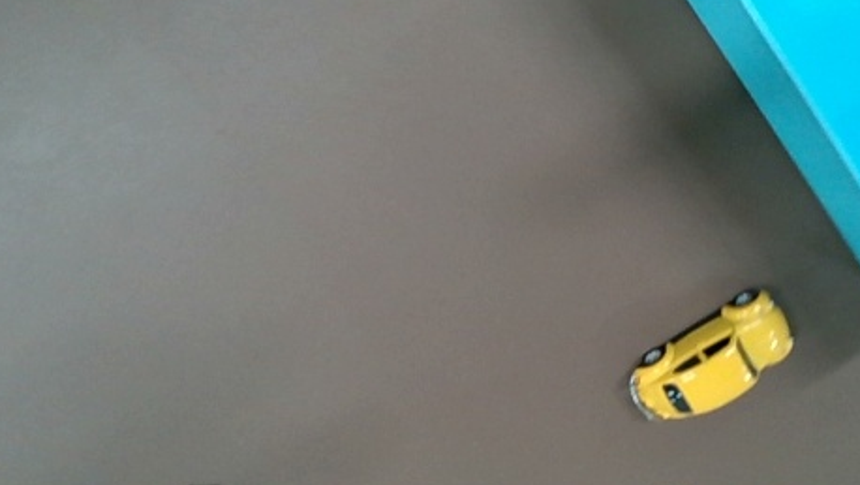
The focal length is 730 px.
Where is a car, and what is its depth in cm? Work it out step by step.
Position in the image: (710, 363)
Endpoints: (639, 408), (784, 316)
Apparent size = sqrt((784 - 639)**2 + (408 - 316)**2) = 172 px
Physical size ~ 10.9 cm
Distance from the camera = focal length * physical size / apparent size = 730 * 10.9 / 172 = 46.3 cm
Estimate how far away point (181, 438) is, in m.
0.468
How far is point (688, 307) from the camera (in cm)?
47.4
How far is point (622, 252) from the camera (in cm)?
45.8
